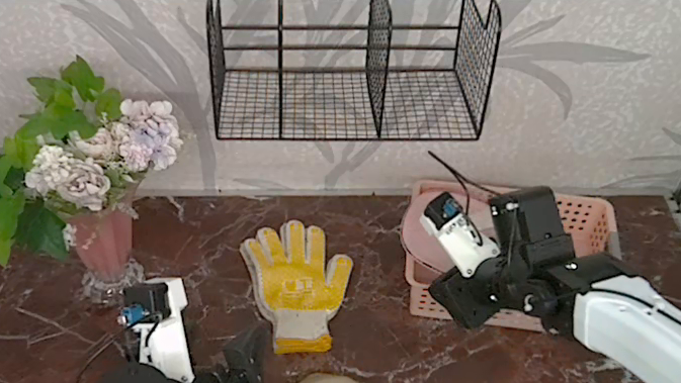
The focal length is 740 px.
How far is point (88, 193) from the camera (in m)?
0.848
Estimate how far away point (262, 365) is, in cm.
69.1
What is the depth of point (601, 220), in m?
1.119
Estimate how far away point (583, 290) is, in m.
0.649
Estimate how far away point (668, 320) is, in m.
0.590
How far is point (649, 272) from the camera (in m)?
1.141
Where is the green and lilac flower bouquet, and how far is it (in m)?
(74, 167), 0.843 m
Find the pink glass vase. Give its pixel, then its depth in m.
(112, 275), 1.071 m
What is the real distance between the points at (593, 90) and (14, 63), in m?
0.861
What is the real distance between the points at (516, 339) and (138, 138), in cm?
58.6
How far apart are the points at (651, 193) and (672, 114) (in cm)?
15.3
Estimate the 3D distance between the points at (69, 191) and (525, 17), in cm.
66.1
